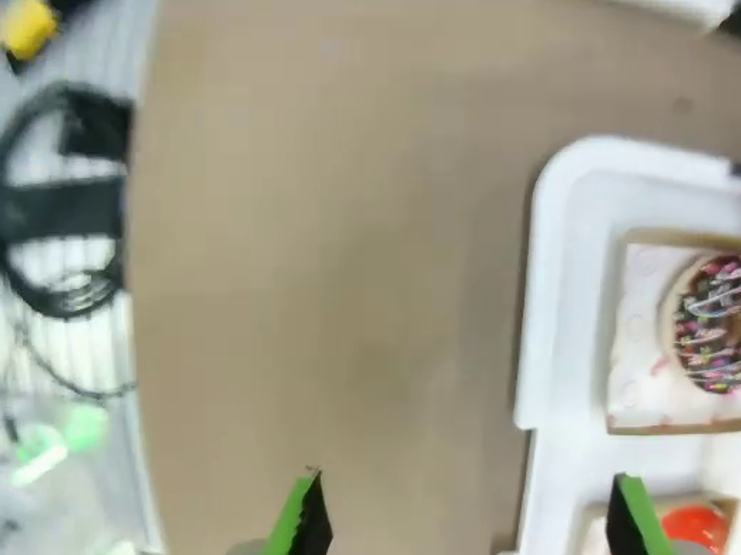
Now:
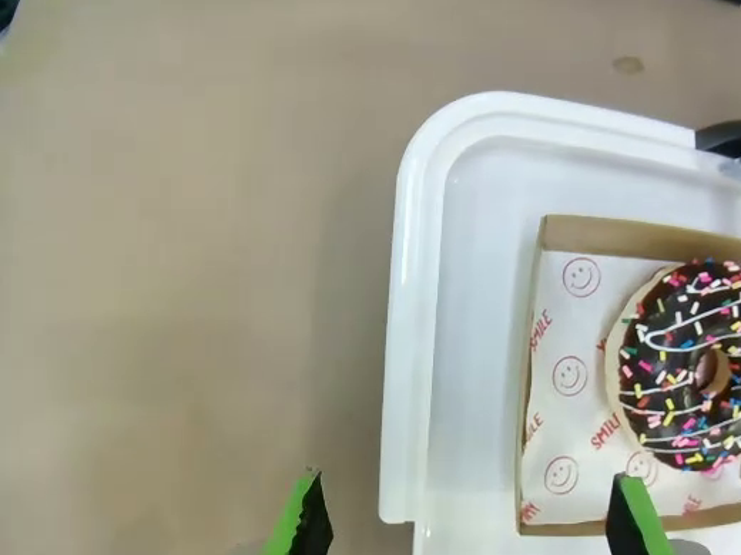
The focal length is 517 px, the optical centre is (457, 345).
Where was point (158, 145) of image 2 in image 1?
[336, 157]
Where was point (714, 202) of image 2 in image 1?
[737, 211]
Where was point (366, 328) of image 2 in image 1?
[504, 296]
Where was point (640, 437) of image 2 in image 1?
[683, 370]
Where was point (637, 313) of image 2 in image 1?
[685, 290]
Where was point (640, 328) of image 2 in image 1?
[686, 300]
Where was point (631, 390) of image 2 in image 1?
[679, 340]
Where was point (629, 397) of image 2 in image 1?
[677, 345]
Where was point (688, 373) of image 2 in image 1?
[716, 330]
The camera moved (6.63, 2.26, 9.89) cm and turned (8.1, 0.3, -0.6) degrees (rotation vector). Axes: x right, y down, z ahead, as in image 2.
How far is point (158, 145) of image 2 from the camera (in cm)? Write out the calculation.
Match in image 1: (336, 157)
Lens distortion: too large to triangulate
Depth ≈ 19.9 cm
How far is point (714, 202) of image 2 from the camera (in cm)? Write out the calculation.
Match in image 1: (737, 211)
Lens distortion: too large to triangulate
Depth ≈ 22.4 cm
